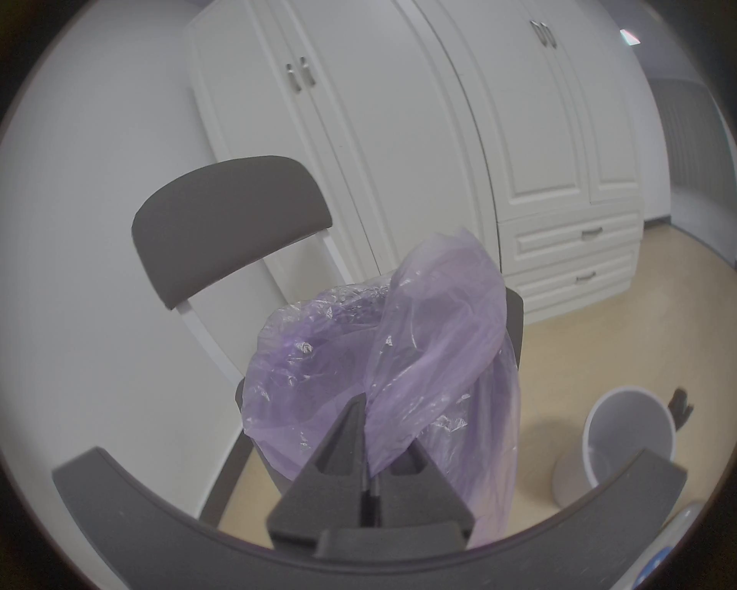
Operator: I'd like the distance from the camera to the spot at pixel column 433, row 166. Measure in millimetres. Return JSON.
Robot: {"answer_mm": 470}
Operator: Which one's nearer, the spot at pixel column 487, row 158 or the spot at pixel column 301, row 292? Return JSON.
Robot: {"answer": "spot at pixel column 487, row 158"}
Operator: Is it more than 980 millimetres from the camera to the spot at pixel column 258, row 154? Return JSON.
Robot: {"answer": false}
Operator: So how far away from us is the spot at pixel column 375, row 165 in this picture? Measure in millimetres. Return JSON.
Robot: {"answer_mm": 490}
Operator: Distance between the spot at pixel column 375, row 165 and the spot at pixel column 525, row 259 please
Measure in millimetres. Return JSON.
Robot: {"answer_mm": 562}
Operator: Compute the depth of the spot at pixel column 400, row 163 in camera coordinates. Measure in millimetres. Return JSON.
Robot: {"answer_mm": 479}
